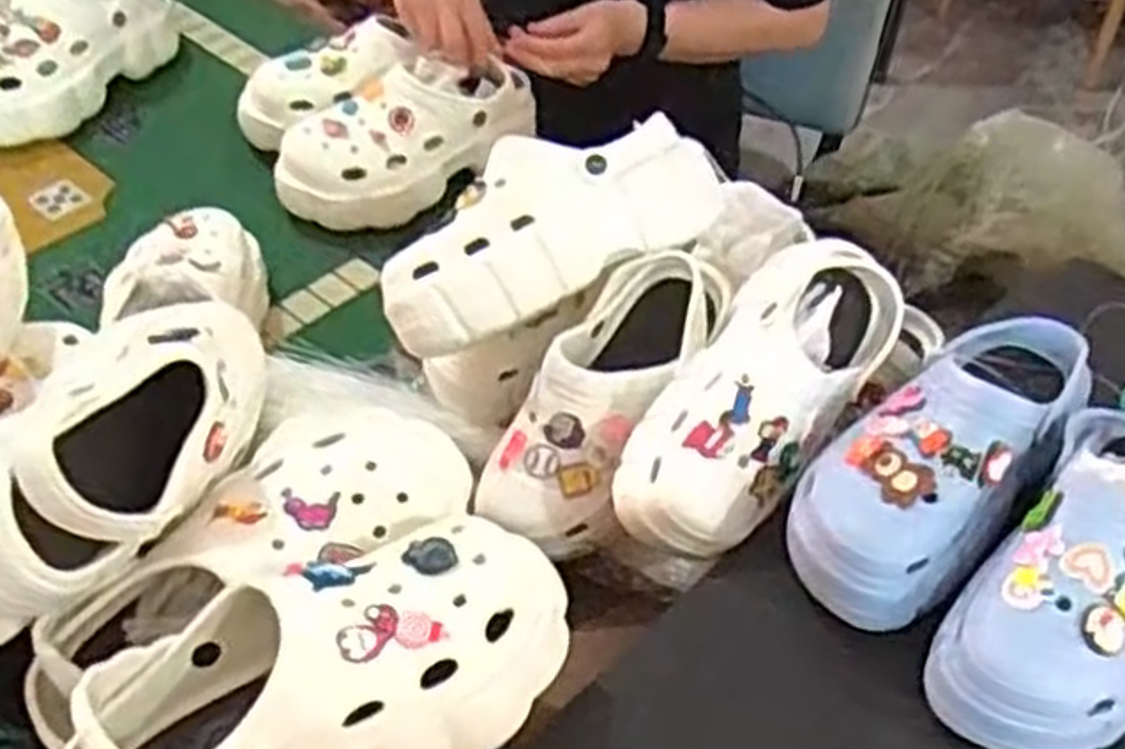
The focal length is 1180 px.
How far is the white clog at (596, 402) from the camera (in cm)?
84.6
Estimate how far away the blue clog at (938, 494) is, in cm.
73.3
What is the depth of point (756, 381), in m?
0.739
